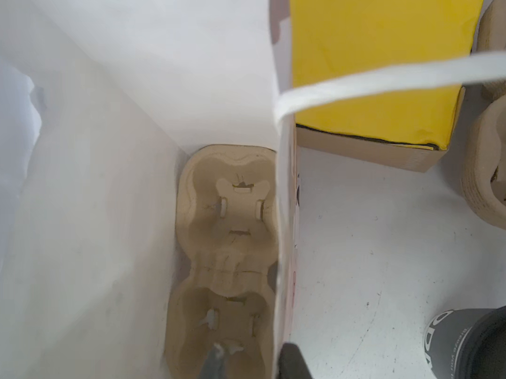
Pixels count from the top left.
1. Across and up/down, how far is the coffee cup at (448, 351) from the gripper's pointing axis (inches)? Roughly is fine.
Right by 6 inches / down by 4 inches
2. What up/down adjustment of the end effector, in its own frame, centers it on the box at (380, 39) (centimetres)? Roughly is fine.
Up by 7 centimetres
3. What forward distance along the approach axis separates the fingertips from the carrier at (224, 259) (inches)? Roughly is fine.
Around 6 inches
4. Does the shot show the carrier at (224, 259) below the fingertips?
No
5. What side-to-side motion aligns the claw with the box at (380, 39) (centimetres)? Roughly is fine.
Right by 15 centimetres
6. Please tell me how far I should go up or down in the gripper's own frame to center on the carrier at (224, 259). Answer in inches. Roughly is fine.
Down by 3 inches
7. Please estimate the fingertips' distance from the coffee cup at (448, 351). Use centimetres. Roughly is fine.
Around 20 centimetres
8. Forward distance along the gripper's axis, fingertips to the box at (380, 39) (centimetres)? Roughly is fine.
Around 28 centimetres
